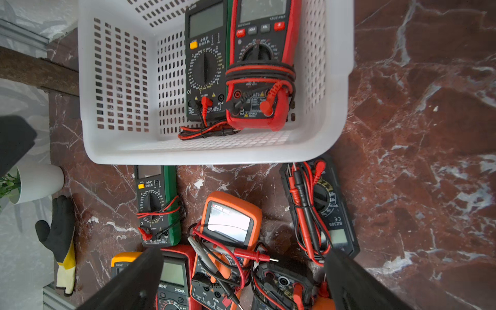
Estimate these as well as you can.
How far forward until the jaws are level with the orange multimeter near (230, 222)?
11 centimeters
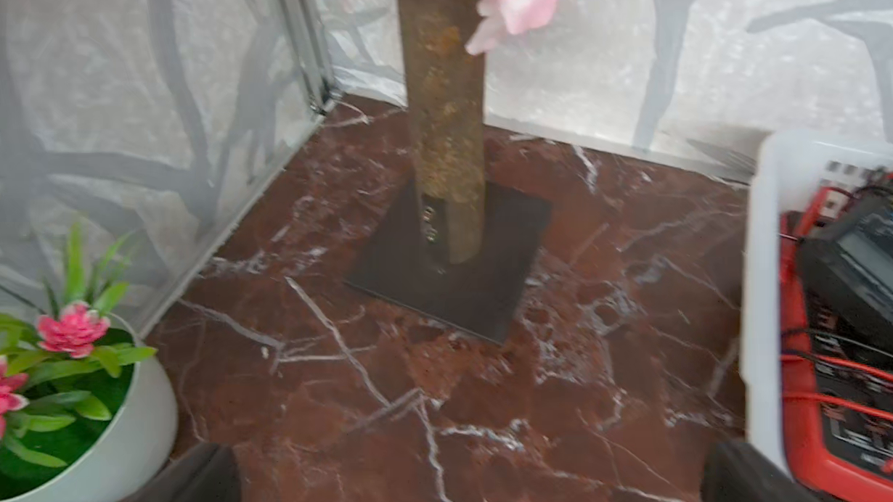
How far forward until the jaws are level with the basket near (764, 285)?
16 centimeters
